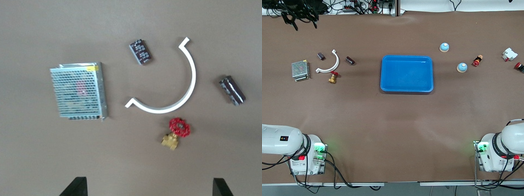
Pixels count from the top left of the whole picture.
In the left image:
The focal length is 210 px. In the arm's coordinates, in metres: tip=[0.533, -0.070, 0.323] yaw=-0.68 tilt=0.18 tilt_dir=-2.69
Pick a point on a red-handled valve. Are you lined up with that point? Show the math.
Red-handled valve: pixel (176, 133)
Where the gripper would land: (169, 100)
Gap right in the image ~ 0.017 m
Gap up in the image ~ -0.064 m
Image right, in the arm's axes = (cos(yaw), sin(yaw)) = (cos(-0.68), sin(-0.68)) = (0.778, -0.629)
Image up, in the arm's axes = (-sin(yaw), cos(yaw)) = (0.629, 0.778)
Move = gap right * image right + gap up * image up = 0.017 * (0.778, -0.629) + (-0.064) * (0.629, 0.778) = (-0.027, -0.060) m
Goal = tip + move = (0.533, -0.070) + (-0.027, -0.060) = (0.506, -0.130) m
Length of the move = sqrt((-0.027)**2 + (-0.060)**2) = 0.066 m
Lined up (within 0.02 m)? 0.066 >= 0.02, so no
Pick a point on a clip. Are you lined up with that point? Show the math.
Clip: pixel (193, 76)
Where the gripper would land: (169, 100)
Gap right in the image ~ 0.052 m
Gap up in the image ~ 0.056 m
Image right, in the arm's axes = (cos(yaw), sin(yaw)) = (cos(-0.68), sin(-0.68)) = (0.778, -0.629)
Image up, in the arm's axes = (-sin(yaw), cos(yaw)) = (0.629, 0.778)
Move = gap right * image right + gap up * image up = 0.052 * (0.778, -0.629) + 0.056 * (0.629, 0.778) = (0.076, 0.011) m
Goal = tip + move = (0.533, -0.070) + (0.076, 0.011) = (0.609, -0.059) m
Length of the move = sqrt(0.076**2 + 0.011**2) = 0.077 m
Lined up (within 0.02 m)? 0.077 >= 0.02, so no
